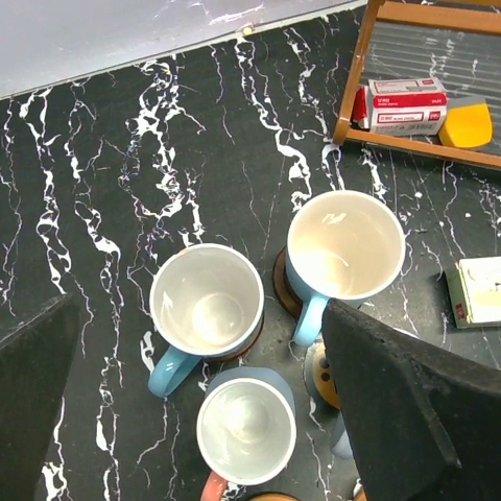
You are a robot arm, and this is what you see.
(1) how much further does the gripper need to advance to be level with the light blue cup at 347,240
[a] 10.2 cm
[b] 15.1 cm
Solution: [b] 15.1 cm
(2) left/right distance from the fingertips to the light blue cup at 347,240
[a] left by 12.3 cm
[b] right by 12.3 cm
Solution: [b] right by 12.3 cm
